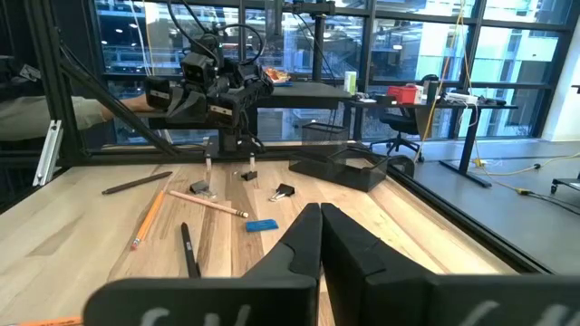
### In image pixels, stepping by dx = x of the orange pencil near (149, 217) minus x of the blue eraser near (266, 225) moves you which way, right or left?
Left.

### Keeping the blue eraser near (266, 225) visible while masking the orange pencil near (149, 217), from which side of the image should a card slide in: left or right?
Left.

